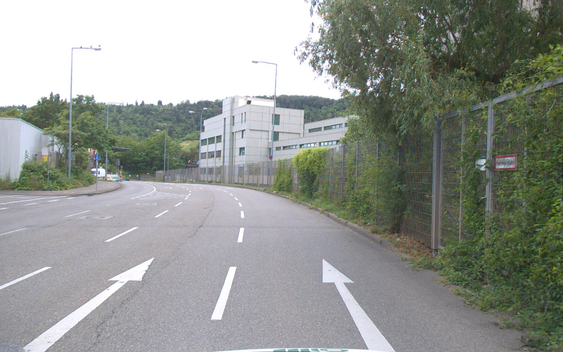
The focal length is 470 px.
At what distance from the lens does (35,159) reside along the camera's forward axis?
38.1 metres

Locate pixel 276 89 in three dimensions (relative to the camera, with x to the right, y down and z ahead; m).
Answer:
(-0.91, -7.44, 44.06)

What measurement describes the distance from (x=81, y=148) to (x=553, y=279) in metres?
44.3

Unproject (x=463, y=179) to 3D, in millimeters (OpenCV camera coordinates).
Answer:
(3044, 98, 8141)

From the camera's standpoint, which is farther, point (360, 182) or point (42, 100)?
point (42, 100)

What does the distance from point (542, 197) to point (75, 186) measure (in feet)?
134

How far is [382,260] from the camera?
8.74 metres

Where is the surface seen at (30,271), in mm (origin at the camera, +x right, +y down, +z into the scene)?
(-3997, 1465, 7405)

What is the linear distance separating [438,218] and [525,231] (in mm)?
3147

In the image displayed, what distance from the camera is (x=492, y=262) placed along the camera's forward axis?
699 centimetres

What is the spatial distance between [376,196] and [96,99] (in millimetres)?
51018

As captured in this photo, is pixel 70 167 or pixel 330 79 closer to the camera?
pixel 330 79

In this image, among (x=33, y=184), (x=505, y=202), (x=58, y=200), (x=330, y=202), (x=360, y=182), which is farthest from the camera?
(x=33, y=184)

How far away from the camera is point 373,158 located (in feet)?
40.6

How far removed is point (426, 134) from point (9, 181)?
3189cm

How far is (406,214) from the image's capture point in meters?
10.9

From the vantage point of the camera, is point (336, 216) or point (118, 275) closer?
point (118, 275)

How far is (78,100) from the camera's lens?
2218 inches

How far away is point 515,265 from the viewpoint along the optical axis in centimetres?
613

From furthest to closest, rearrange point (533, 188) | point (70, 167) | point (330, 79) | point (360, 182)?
point (70, 167)
point (360, 182)
point (330, 79)
point (533, 188)

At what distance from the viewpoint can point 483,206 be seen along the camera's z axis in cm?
743

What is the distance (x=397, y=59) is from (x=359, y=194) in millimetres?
6821

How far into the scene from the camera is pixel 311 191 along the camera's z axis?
2580 centimetres
